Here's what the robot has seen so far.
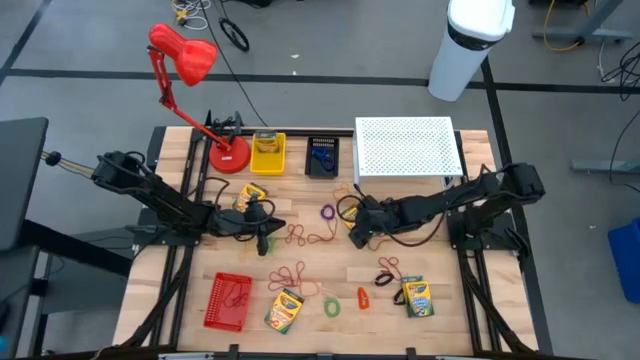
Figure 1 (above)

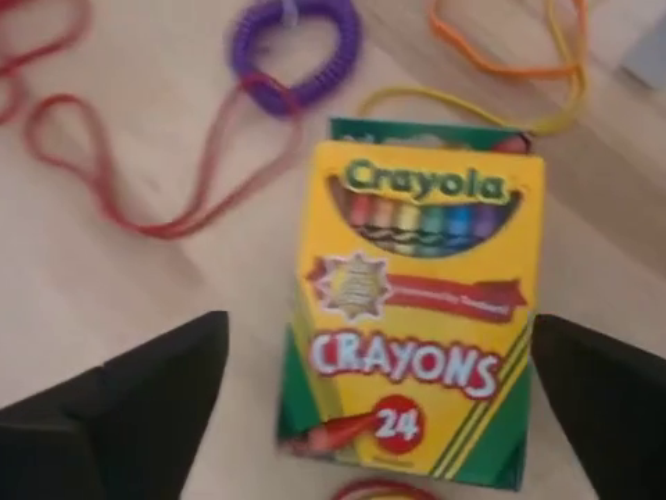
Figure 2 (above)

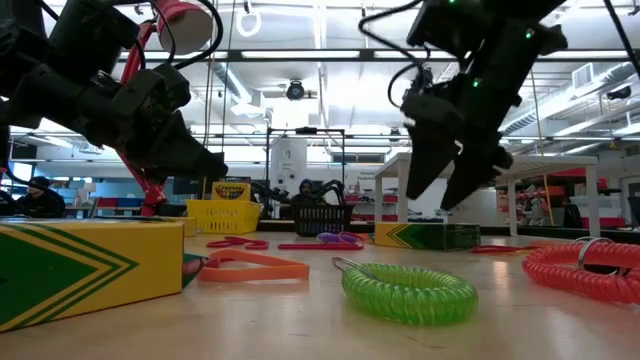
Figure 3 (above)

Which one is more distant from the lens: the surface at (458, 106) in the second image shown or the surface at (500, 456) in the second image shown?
surface at (458, 106) in the second image shown
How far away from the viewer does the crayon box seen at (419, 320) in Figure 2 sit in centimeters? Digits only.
13.0
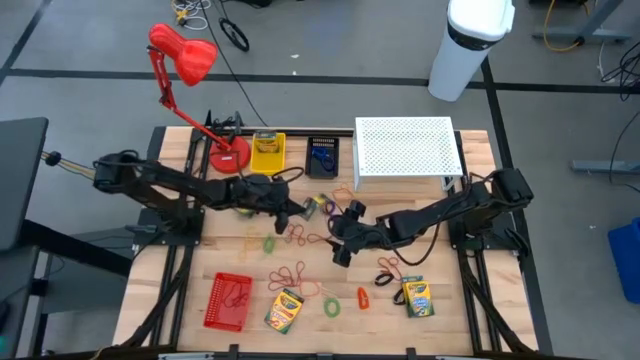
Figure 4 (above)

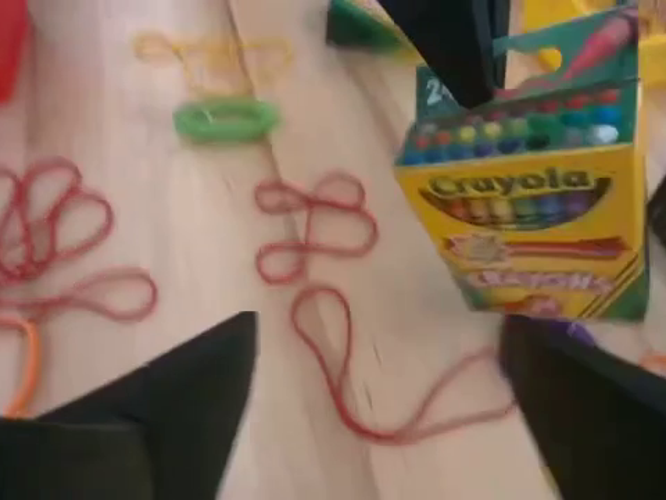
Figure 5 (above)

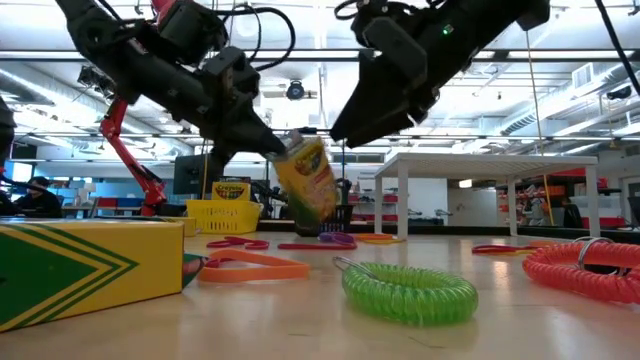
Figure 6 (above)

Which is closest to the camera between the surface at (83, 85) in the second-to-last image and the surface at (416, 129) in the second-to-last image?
surface at (416, 129) in the second-to-last image
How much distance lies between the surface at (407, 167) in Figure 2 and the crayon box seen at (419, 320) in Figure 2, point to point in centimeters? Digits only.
4.7
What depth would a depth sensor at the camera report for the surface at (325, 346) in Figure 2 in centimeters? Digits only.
13.3
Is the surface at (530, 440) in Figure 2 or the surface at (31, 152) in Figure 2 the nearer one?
surface at (530, 440) in Figure 2
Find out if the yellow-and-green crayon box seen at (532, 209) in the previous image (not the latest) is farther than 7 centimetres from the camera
Yes.
